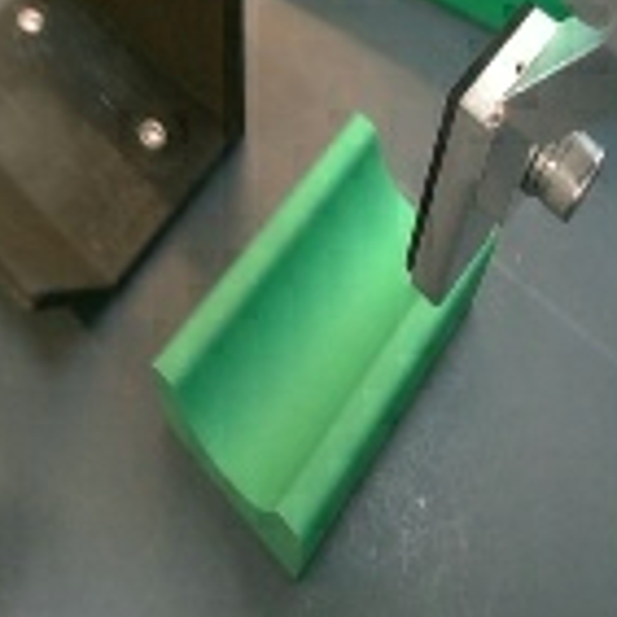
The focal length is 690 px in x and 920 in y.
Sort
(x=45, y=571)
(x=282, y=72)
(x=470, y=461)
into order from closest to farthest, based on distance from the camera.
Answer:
(x=45, y=571)
(x=470, y=461)
(x=282, y=72)

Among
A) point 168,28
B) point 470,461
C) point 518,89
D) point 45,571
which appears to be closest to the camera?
point 518,89

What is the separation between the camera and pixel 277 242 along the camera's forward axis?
221 mm

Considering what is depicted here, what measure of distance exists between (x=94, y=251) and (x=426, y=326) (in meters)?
0.121

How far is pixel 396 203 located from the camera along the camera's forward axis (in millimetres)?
250

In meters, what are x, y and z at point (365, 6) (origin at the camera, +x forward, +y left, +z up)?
(0.311, -0.026, 0.105)

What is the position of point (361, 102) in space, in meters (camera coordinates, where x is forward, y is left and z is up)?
(0.290, -0.022, 0.066)

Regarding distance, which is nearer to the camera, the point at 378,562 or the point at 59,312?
the point at 378,562

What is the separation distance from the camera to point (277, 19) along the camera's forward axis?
0.305 meters

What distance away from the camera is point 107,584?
0.699 feet

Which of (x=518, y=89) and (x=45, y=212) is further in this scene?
(x=45, y=212)

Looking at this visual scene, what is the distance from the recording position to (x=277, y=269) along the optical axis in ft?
0.723

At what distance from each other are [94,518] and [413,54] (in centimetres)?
19.6

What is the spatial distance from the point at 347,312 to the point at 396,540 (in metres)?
0.056

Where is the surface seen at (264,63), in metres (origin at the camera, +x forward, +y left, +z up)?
(0.295, 0.019, 0.081)

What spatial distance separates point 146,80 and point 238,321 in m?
0.109

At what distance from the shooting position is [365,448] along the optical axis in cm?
20.5

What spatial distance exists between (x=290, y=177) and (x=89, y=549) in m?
0.128

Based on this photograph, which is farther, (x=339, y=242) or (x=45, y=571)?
(x=339, y=242)

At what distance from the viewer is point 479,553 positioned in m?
0.225

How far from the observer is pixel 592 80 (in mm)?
97

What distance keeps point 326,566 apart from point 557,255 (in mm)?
126

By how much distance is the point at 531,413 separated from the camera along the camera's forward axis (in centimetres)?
24.3
